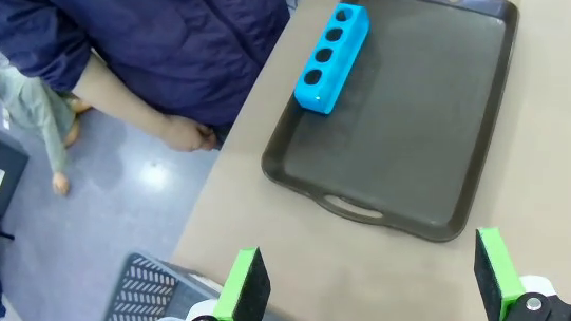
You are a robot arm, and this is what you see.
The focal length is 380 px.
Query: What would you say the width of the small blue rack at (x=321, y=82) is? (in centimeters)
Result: 6.3
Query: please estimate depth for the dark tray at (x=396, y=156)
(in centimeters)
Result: 51.5
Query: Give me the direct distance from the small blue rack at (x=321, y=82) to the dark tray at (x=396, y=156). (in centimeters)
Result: 14.3
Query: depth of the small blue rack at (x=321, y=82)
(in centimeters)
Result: 51.7
